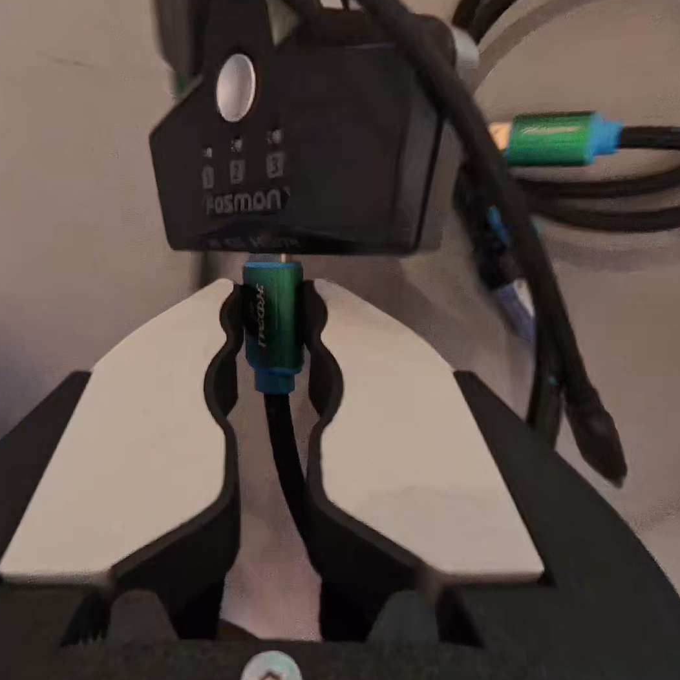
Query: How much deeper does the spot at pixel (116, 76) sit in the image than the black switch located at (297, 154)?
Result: 13.1 cm
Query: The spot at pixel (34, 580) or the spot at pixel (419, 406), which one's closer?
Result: The spot at pixel (34, 580)
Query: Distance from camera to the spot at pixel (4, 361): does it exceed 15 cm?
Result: Yep
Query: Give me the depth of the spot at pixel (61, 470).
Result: 7.2 cm
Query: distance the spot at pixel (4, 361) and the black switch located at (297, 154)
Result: 21.1 cm
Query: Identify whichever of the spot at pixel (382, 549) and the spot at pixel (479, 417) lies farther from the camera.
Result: The spot at pixel (479, 417)
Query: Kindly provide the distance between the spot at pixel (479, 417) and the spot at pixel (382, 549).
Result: 3.1 cm
